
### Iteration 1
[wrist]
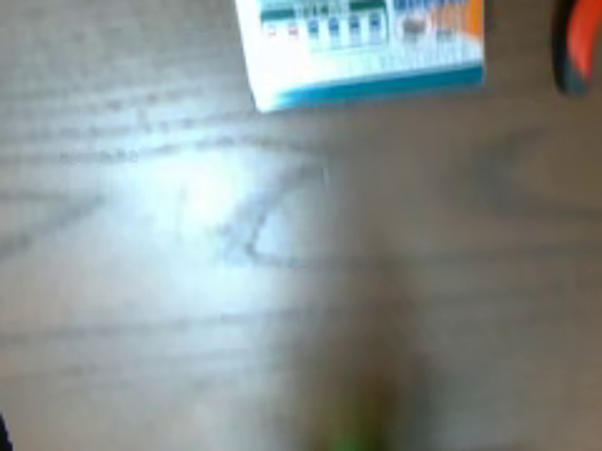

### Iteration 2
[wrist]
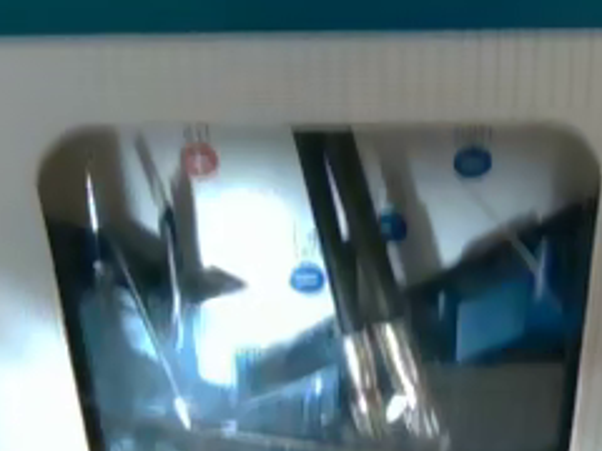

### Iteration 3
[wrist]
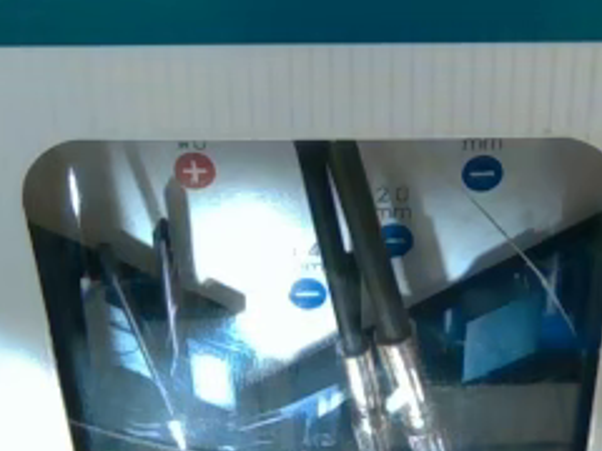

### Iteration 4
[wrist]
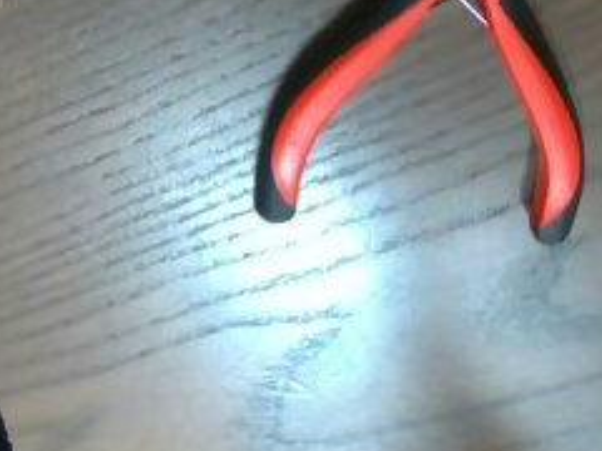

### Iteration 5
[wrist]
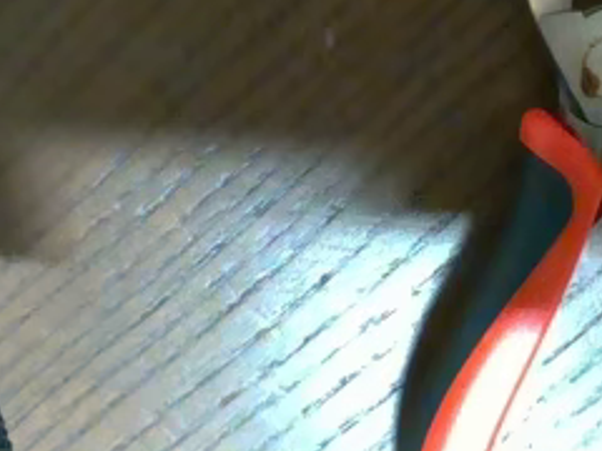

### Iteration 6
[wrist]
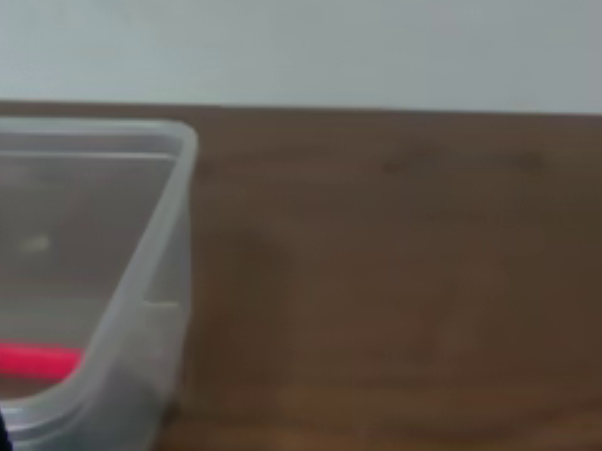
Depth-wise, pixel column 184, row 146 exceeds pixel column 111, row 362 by 4.2 inches.
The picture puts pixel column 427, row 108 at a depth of 24.4 inches.
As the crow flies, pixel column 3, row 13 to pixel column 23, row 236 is 10.3 inches.
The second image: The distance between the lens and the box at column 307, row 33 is 2.5 inches.
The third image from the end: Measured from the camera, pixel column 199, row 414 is 10.5 inches away.
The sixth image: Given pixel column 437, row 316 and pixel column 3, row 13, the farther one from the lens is pixel column 3, row 13.
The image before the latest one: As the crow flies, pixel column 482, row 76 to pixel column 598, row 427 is 2.3 inches.
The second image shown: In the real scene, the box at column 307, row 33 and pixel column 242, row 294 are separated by 1.2 inches, point to point.
